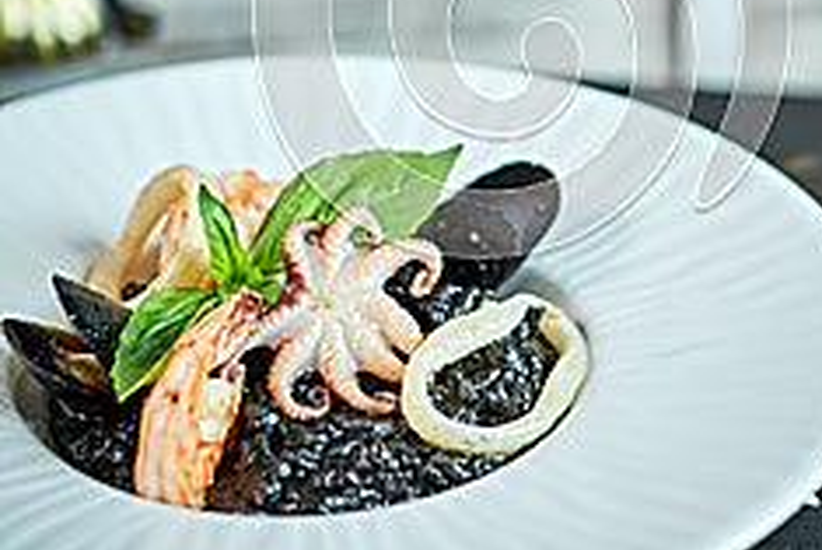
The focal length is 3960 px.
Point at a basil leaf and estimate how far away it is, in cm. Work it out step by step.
Pixel: (358, 187)
Edge pixels: (260, 229), (456, 159)
Size in the image = sqrt((456 - 260)^2 + (229 - 159)^2) = 208 px
Real size ≈ 5.6 cm
Depth = focal length * real size / size in the image = 3960 * 5.6 / 208 = 106.6 cm
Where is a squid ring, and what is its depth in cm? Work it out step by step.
Pixel: (466, 345)
Edge pixels: (407, 418), (582, 334)
Size in the image = sqrt((582 - 407)^2 + (418 - 334)^2) = 194 px
Real size ≈ 5.1 cm
Depth = focal length * real size / size in the image = 3960 * 5.1 / 194 = 104.1 cm
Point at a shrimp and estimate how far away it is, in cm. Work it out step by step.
Pixel: (197, 404)
Edge pixels: (159, 499), (239, 289)
Size in the image = sqrt((239 - 159)^2 + (499 - 289)^2) = 225 px
Real size ≈ 5.6 cm
Depth = focal length * real size / size in the image = 3960 * 5.6 / 225 = 98.6 cm
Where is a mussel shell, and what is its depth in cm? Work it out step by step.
Pixel: (494, 222)
Edge pixels: (445, 267), (550, 173)
Size in the image = sqrt((550 - 445)^2 + (267 - 173)^2) = 141 px
Real size ≈ 3.9 cm
Depth = focal length * real size / size in the image = 3960 * 3.9 / 141 = 109.5 cm
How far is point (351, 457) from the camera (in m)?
1.000
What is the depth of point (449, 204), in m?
1.093
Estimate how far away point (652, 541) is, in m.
0.952
